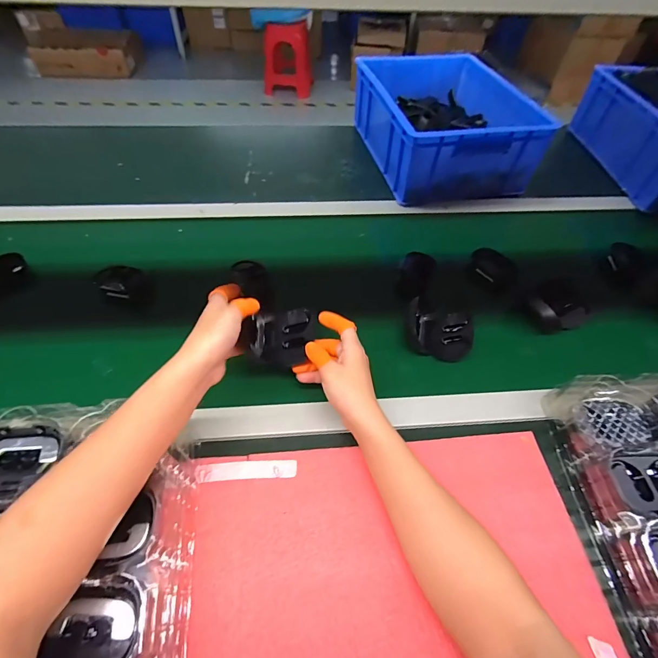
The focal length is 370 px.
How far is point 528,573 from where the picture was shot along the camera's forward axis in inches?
15.29

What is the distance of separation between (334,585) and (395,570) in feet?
0.207

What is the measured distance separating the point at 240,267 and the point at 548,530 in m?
0.544

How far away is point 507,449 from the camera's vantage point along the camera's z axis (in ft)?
1.492

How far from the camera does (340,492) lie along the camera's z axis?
1.380ft

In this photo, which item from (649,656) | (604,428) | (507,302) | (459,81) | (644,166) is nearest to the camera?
(649,656)

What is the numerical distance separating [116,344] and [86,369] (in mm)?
70

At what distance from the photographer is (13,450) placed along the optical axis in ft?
1.198

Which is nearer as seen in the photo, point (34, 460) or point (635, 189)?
point (34, 460)

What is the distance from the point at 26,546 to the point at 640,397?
63.3 cm

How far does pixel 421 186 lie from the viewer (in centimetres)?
73.0

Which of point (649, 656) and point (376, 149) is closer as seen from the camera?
point (649, 656)

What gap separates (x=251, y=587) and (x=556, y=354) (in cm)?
79.2

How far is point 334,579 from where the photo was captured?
37.3cm

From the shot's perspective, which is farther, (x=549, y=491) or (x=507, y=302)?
(x=507, y=302)

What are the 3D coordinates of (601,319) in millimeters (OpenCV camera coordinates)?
(545, -19, 745)

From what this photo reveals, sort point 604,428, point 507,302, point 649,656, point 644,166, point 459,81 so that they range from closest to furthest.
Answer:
point 649,656 → point 604,428 → point 507,302 → point 644,166 → point 459,81

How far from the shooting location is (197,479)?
0.421 metres

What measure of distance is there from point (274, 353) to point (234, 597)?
26.2 centimetres

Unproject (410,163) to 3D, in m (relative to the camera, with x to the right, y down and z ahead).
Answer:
(0.152, -0.308, 0.695)

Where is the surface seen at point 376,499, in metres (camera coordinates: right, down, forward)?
(0.053, 0.189, 0.415)

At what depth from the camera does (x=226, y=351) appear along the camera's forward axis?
0.393 meters

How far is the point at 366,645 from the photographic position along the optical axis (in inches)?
13.58
